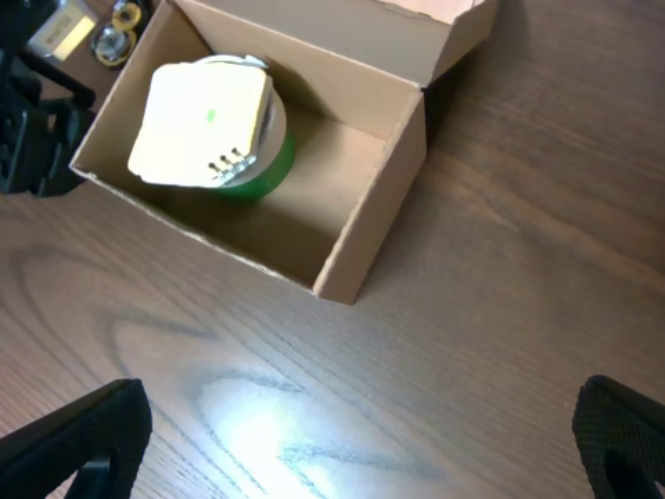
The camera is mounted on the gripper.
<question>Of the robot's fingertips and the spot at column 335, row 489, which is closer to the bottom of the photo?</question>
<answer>the spot at column 335, row 489</answer>
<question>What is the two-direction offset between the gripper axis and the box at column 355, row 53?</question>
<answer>left by 0.004 metres / up by 0.065 metres</answer>
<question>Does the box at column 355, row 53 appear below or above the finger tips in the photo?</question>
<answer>above</answer>
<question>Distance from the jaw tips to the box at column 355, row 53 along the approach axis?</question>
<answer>0.221 metres</answer>
